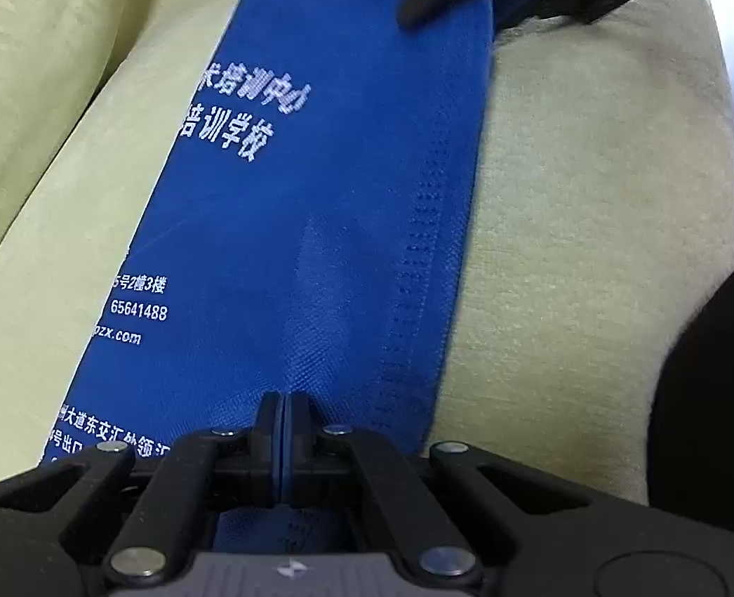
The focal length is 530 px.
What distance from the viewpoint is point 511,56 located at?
0.224 m

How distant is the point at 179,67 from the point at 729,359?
452 millimetres

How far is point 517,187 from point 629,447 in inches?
4.07

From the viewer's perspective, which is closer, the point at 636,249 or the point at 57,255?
the point at 636,249

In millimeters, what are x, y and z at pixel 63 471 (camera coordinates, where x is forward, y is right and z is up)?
(77, -52, -31)

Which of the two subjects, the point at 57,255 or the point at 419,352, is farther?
the point at 57,255

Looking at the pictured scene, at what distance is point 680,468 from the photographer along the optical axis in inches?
4.79

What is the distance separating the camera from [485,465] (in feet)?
0.289

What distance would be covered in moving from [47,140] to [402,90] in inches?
16.81

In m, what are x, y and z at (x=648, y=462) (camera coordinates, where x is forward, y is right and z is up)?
(0.127, 0.080, -0.046)

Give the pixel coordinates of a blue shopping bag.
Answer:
(330, 193)

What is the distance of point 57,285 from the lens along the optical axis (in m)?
0.324

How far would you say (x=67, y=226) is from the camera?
364mm

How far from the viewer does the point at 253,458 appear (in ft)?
0.332

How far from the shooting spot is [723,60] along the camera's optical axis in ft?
0.590

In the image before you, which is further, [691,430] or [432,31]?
[432,31]

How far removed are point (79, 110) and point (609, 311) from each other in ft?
1.812

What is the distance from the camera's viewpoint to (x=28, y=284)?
0.353 meters

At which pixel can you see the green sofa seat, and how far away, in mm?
[588, 193], 176 mm
